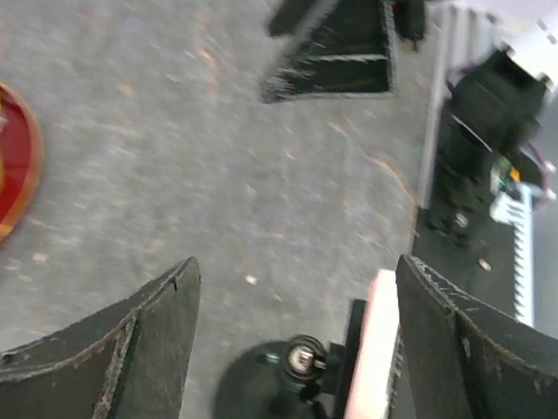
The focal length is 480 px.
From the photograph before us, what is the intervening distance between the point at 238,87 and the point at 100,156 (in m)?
0.187

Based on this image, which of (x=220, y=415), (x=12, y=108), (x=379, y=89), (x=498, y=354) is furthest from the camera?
(x=12, y=108)

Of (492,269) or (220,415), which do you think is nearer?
(220,415)

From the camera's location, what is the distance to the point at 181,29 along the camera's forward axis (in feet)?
2.142

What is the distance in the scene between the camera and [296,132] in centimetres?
57.3

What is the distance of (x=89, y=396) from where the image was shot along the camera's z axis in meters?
0.076

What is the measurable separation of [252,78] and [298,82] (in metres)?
0.355

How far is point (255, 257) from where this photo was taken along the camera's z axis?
48.4 cm

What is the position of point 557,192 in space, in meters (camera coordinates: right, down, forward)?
(0.330, -0.020, 0.547)

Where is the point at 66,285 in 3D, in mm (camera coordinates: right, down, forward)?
(-199, 71, 458)

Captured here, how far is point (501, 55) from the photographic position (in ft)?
1.443

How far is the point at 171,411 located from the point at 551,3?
2.576 feet

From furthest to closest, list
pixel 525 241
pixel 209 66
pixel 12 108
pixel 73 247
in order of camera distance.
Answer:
pixel 209 66, pixel 12 108, pixel 525 241, pixel 73 247

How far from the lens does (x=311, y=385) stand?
0.871ft

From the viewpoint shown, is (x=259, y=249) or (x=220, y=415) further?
(x=259, y=249)

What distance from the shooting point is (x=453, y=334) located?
93mm

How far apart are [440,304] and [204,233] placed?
407 millimetres

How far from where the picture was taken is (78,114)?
0.565 meters

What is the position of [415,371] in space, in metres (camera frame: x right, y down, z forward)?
(0.036, 0.043, 0.125)

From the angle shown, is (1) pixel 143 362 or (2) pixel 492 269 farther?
(2) pixel 492 269

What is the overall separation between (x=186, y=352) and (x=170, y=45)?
57.4 cm

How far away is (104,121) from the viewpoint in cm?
56.2

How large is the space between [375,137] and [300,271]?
0.203 metres
